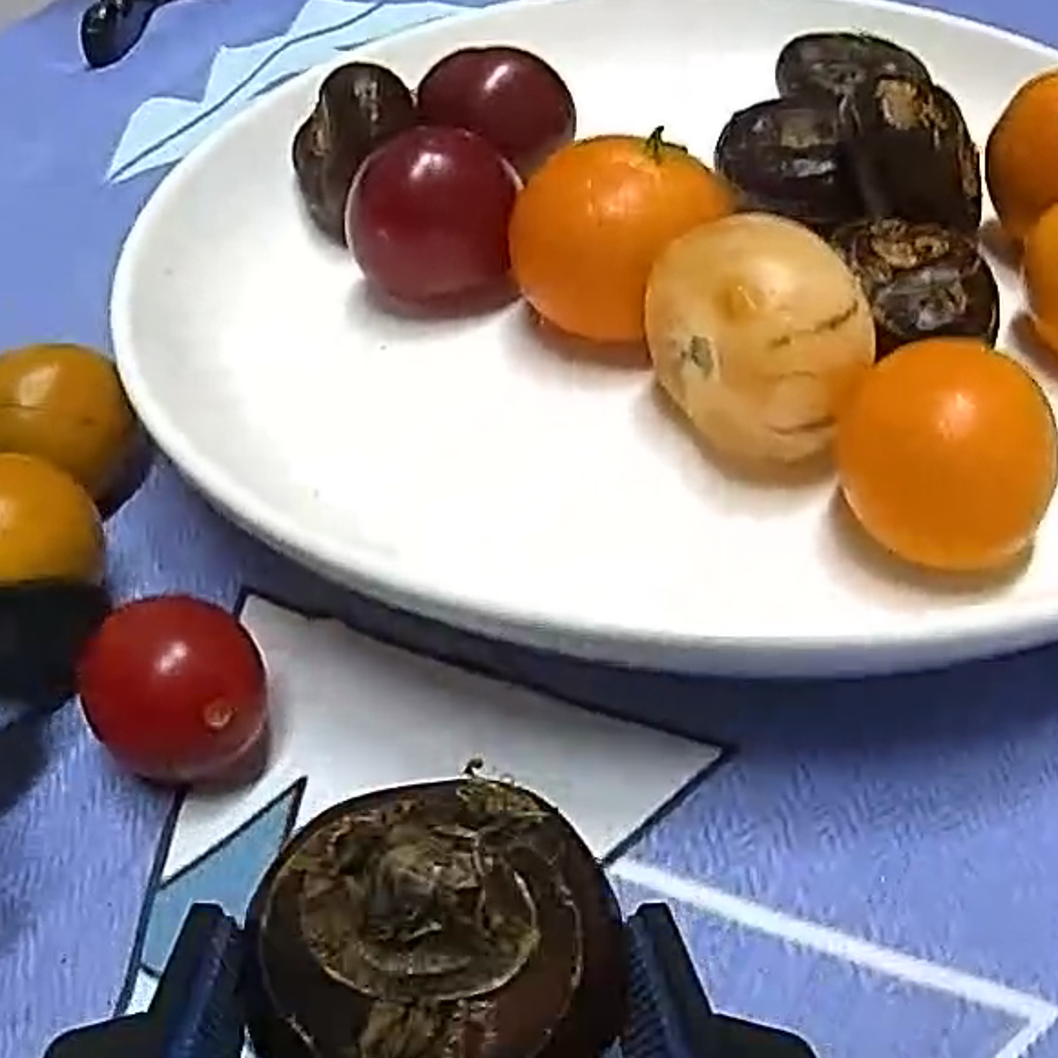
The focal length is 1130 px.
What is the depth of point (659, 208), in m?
0.192
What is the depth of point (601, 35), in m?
0.290
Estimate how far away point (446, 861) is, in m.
0.110
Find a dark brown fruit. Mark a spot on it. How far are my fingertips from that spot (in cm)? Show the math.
Where the fingertips would meet: at (444, 960), depth ≈ 12.9 cm
Dark brown fruit: at (436, 976), depth ≈ 10.6 cm
Ahead = object depth - fingertip depth = 10.6 - 12.9 = -2.3 cm
Right of the fingertips ≈ -0.1 cm
Down from the fingertips ≈ -0.5 cm
Straight-line distance = √(ahead² + right² + down²) = √((-2.3)² + (-0.1)² + (-0.5)²) = 2.4 cm
